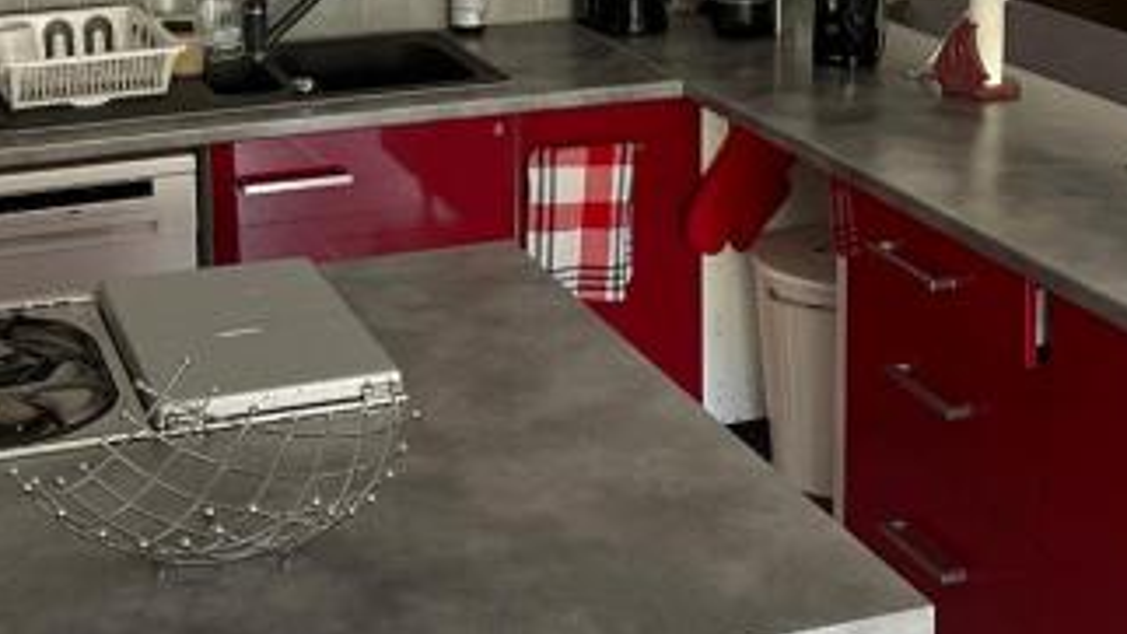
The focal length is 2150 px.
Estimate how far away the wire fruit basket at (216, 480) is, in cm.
205.1
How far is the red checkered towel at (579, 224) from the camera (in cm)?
390.0
